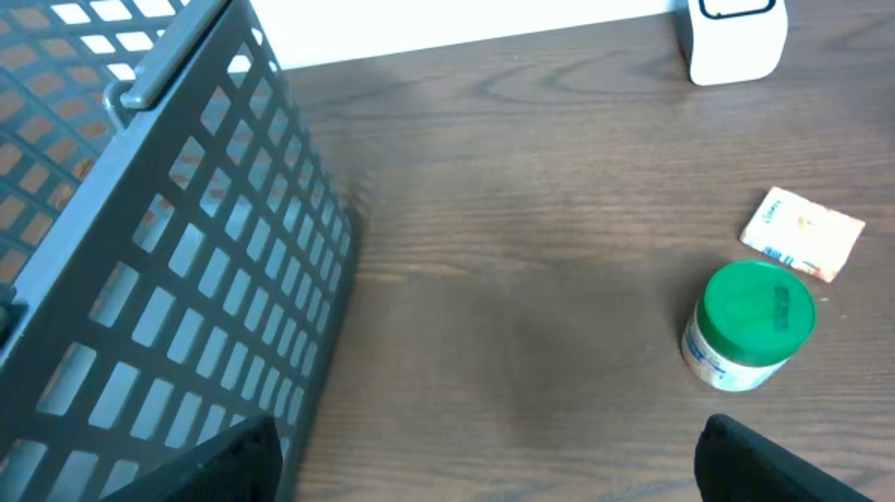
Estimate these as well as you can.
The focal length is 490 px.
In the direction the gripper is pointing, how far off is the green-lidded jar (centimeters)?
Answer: 18.6 centimeters
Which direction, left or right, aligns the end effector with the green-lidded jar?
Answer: right
